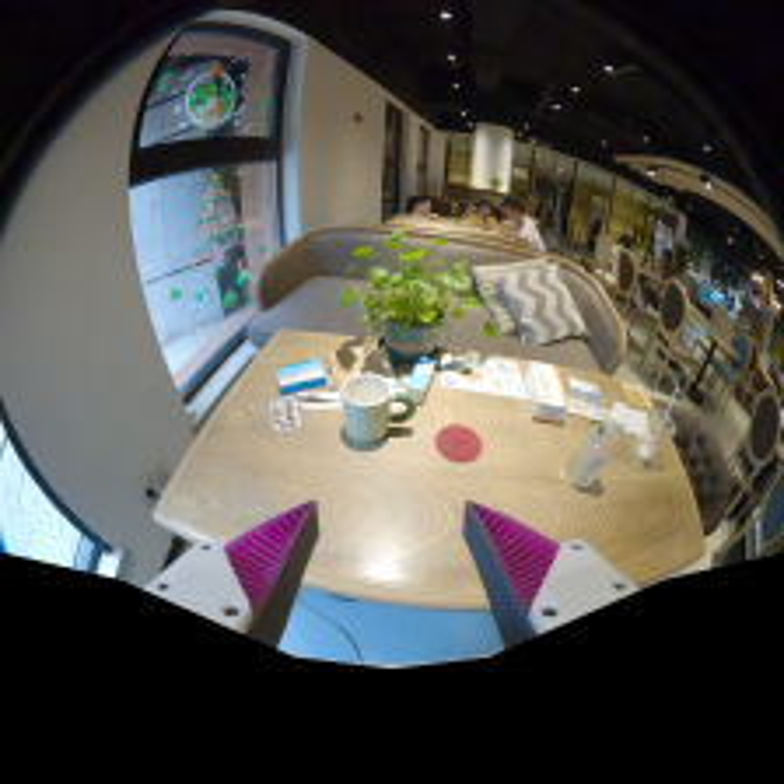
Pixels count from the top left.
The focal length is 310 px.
With respect to the picture, does the white cup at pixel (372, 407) head down or up to reach the green plant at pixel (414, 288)? -> up
Would a finger opening of 6 centimeters be too small for the white cup? Return a boolean. -> True
